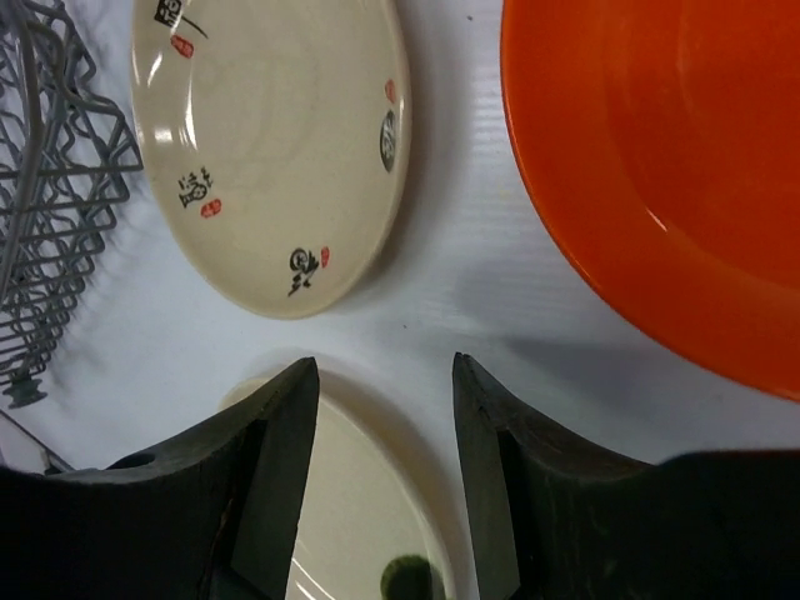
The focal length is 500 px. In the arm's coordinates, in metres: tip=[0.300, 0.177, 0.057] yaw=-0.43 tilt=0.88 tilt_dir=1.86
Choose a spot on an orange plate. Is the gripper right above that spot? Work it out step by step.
Orange plate: at (654, 111)
Going straight down, the gripper lands at: (446, 338)
Gap right in the picture ≈ 0.061 m
Gap up in the picture ≈ 0.070 m
Picture right, in the arm's axes = (cos(yaw), sin(yaw)) = (cos(-0.43), sin(-0.43)) = (0.909, -0.417)
Picture up, in the arm's axes = (-sin(yaw), cos(yaw)) = (0.417, 0.909)
Move = gap right × picture right + gap up × picture up = 0.061 × (0.909, -0.417) + 0.070 × (0.417, 0.909) = (0.085, 0.038) m
Target = tip + move = (0.300, 0.177) + (0.085, 0.038) = (0.385, 0.215) m
Distance to move = √(0.085² + 0.038²) = 0.093 m
Lined up (within 0.02 m)? 0.093 ≥ 0.02, so no
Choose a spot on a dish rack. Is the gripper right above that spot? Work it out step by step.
Dish rack: at (68, 143)
Going straight down, the gripper lands at: (446, 338)
Gap right in the picture ≈ -0.263 m
Gap up in the picture ≈ 0.079 m
Picture right, in the arm's axes = (cos(yaw), sin(yaw)) = (cos(-0.43), sin(-0.43)) = (0.909, -0.417)
Picture up, in the arm's axes = (-sin(yaw), cos(yaw)) = (0.417, 0.909)
Move = gap right × picture right + gap up × picture up = -0.263 × (0.909, -0.417) + 0.079 × (0.417, 0.909) = (-0.206, 0.181) m
Target = tip + move = (0.300, 0.177) + (-0.206, 0.181) = (0.094, 0.358) m
Distance to move = √((-0.206)² + 0.181²) = 0.274 m
Lined up (within 0.02 m)? 0.274 ≥ 0.02, so no
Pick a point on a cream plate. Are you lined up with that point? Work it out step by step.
Cream plate: at (273, 103)
Going straight down, the gripper lands at: (446, 338)
Gap right in the picture ≈ -0.077 m
Gap up in the picture ≈ 0.084 m
Picture right, in the arm's axes = (cos(yaw), sin(yaw)) = (cos(-0.43), sin(-0.43)) = (0.909, -0.417)
Picture up, in the arm's axes = (-sin(yaw), cos(yaw)) = (0.417, 0.909)
Move = gap right × picture right + gap up × picture up = -0.077 × (0.909, -0.417) + 0.084 × (0.417, 0.909) = (-0.035, 0.108) m
Target = tip + move = (0.300, 0.177) + (-0.035, 0.108) = (0.265, 0.285) m
Distance to move = √((-0.035)² + 0.108²) = 0.114 m
Lined up (within 0.02 m)? 0.114 ≥ 0.02, so no
